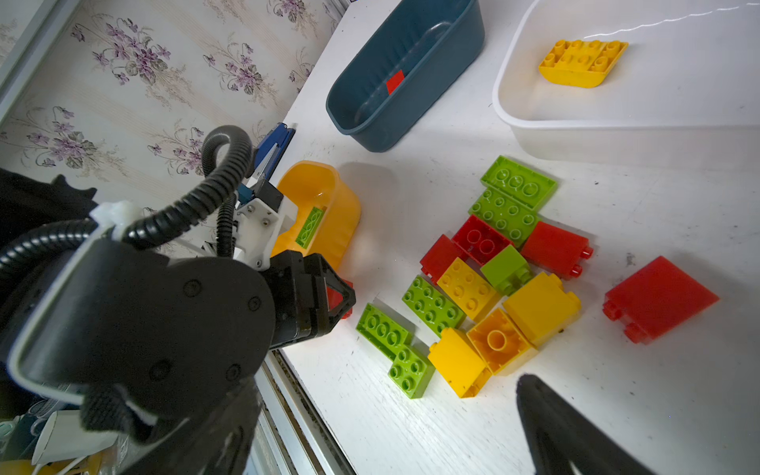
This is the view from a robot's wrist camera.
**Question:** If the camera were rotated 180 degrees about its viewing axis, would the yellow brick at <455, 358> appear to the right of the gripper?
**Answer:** no

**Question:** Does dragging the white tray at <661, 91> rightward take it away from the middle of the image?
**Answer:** yes

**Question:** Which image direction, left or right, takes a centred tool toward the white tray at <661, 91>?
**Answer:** right

